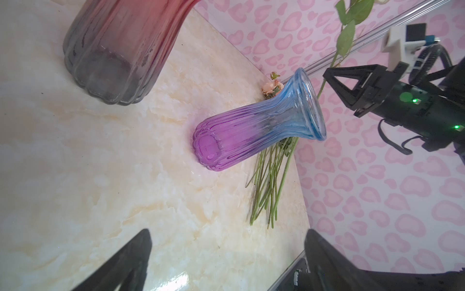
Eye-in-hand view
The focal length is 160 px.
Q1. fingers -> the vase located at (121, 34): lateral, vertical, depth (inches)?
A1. left 3.9 in / up 4.2 in / forward 5.0 in

